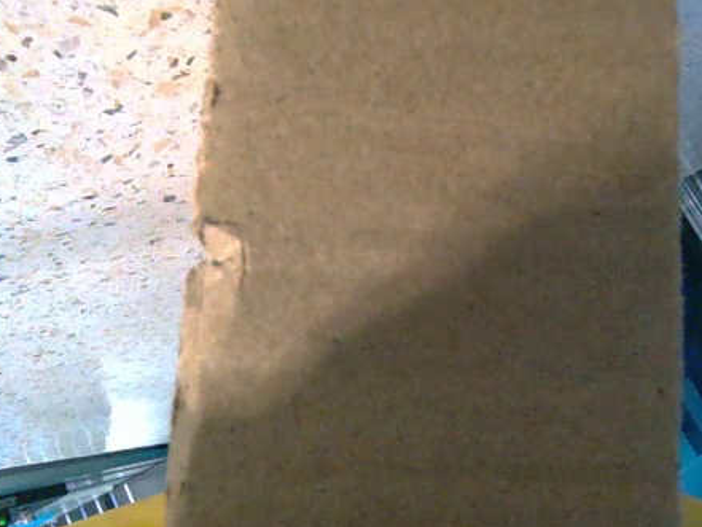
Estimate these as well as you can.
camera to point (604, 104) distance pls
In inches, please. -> 1.9 inches
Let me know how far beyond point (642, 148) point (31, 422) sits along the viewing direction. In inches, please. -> 10.3 inches
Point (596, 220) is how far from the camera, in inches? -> 1.9 inches
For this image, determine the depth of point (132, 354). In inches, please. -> 11.3 inches
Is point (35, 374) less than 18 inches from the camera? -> yep
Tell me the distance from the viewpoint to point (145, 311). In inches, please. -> 9.6 inches
